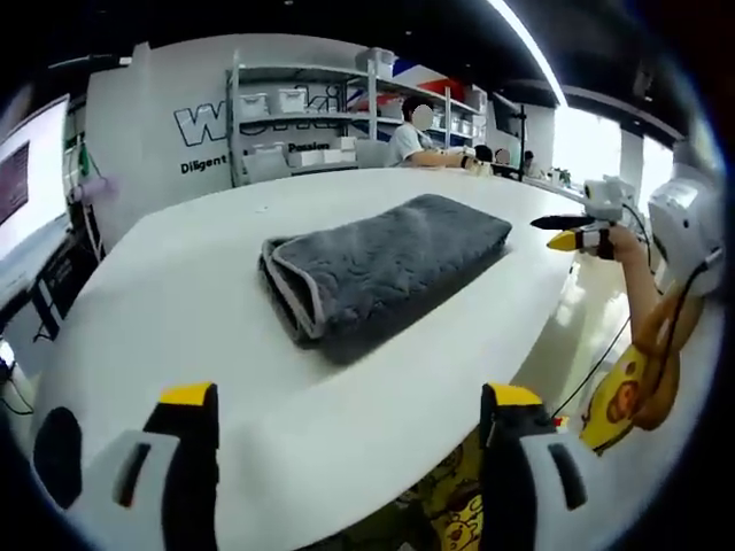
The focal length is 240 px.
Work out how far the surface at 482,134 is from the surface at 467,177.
roughly 13.1 ft
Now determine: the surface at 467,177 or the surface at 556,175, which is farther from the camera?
the surface at 556,175
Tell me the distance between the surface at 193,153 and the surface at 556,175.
roughly 15.1 ft
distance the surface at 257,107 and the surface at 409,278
roughly 8.0 ft
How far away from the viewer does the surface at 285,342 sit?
roughly 0.6 ft
